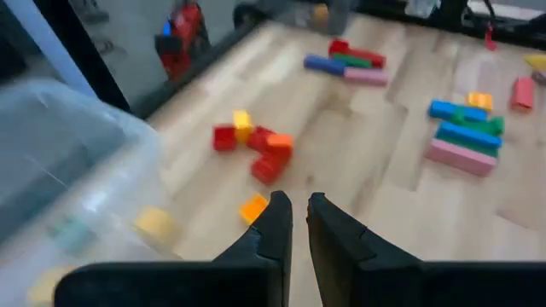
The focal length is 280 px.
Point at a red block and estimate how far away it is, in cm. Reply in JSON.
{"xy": [224, 141], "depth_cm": 38.5}
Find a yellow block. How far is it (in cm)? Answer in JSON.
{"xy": [252, 208], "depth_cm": 31.9}
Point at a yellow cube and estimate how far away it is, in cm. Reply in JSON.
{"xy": [480, 99], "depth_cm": 42.2}
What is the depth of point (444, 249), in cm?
30.2
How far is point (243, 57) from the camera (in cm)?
55.3
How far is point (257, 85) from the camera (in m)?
0.496
